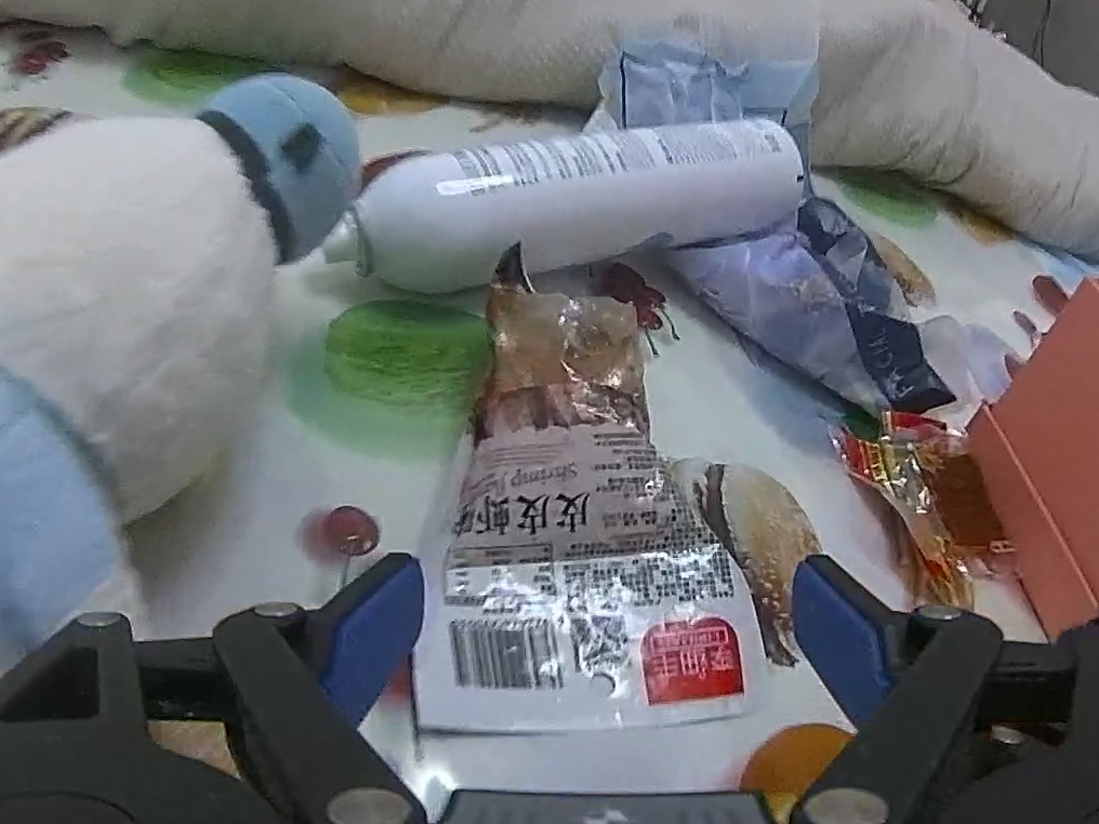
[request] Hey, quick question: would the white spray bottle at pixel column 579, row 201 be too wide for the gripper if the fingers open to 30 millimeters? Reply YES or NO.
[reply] YES
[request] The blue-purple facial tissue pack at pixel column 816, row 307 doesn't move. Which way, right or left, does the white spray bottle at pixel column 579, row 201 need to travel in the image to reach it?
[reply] right
